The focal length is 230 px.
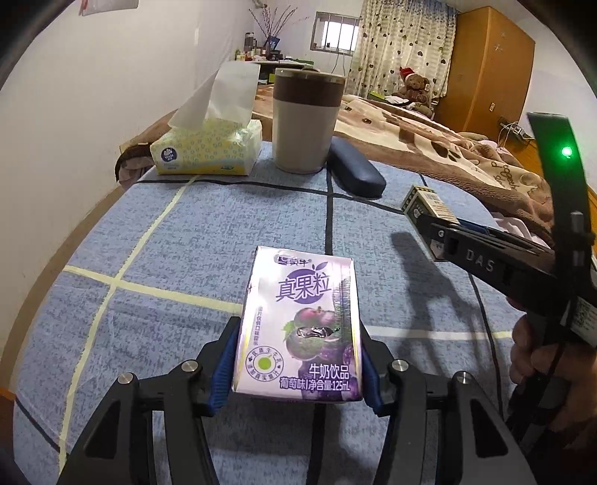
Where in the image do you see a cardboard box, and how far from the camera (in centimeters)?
[424,203], 17.4 centimeters

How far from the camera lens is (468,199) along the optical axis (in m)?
0.314

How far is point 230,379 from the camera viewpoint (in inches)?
3.21

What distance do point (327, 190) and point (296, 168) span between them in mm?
55

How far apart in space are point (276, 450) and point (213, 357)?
6.8 centimetres

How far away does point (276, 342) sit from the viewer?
8.5 cm

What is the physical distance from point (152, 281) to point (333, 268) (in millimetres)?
135

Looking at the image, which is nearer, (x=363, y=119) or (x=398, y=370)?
(x=398, y=370)

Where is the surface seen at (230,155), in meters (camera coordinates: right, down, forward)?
(-0.076, -0.122, 0.235)

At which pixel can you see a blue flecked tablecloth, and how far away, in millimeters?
(186, 242), 180 millimeters

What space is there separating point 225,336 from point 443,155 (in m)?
0.905

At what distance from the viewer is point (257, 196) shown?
232 mm

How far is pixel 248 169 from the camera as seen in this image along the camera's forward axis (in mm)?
258

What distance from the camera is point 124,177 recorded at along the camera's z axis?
1.652ft

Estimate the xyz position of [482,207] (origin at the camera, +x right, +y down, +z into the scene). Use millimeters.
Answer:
(342, -100, 311)

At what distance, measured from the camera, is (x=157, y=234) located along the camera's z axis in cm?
18.3

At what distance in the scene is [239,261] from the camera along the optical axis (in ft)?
0.567

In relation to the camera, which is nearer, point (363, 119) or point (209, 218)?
point (209, 218)
